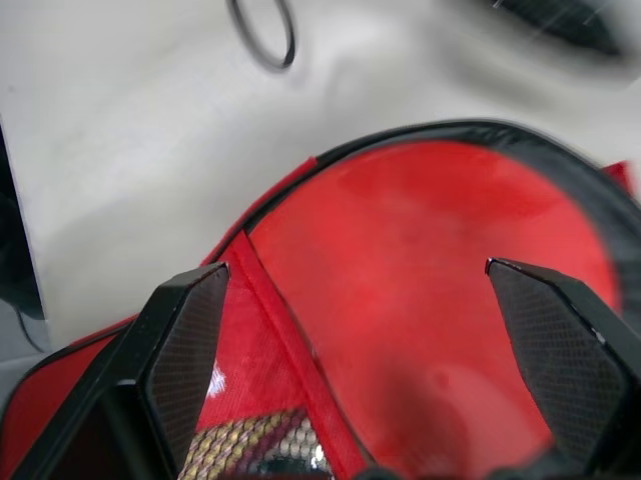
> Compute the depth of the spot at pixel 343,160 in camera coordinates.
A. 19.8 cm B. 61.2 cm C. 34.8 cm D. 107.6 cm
A
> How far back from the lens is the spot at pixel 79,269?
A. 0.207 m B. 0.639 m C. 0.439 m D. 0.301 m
A
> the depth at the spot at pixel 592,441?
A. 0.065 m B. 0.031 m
A
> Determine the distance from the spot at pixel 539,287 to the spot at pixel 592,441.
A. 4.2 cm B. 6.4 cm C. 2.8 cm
C
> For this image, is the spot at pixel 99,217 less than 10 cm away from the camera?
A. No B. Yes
A
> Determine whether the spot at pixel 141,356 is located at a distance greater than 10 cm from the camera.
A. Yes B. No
B
